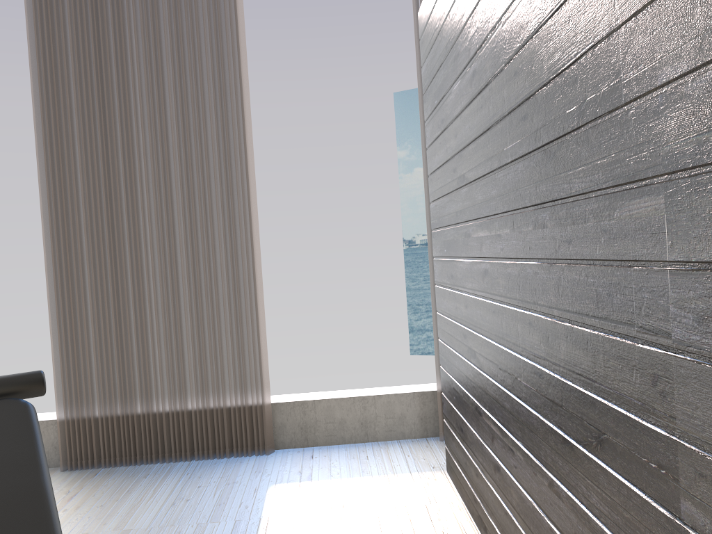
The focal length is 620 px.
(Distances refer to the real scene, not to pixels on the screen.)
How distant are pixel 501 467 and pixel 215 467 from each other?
1.78 m

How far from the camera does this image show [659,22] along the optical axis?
2.87ft

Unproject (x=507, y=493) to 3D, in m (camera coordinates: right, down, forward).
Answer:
(0.46, 0.68, 1.85)

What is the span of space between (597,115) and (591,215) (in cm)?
18

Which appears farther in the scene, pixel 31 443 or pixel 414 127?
pixel 414 127

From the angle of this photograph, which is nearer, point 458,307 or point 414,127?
point 458,307

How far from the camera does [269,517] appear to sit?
252cm

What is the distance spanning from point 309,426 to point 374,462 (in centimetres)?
47

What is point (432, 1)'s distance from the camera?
8.15 ft

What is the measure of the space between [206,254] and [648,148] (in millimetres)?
2664

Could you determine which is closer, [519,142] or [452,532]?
[519,142]

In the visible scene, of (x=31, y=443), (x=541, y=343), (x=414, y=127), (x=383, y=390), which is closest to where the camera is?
(x=541, y=343)

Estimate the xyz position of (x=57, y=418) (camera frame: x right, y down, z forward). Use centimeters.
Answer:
(-158, 80, 327)

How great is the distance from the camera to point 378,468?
118 inches

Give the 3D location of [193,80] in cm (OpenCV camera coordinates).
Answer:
(-86, -99, 327)

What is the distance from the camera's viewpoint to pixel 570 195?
1231mm

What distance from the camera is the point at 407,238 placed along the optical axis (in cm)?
3441

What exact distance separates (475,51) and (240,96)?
5.73 feet

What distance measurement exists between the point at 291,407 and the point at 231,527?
99cm

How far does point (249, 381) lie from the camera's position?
131 inches

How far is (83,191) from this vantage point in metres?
3.24

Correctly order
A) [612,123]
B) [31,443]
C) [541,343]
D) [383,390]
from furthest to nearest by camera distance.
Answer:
[383,390]
[31,443]
[541,343]
[612,123]

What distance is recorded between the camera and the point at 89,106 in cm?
325
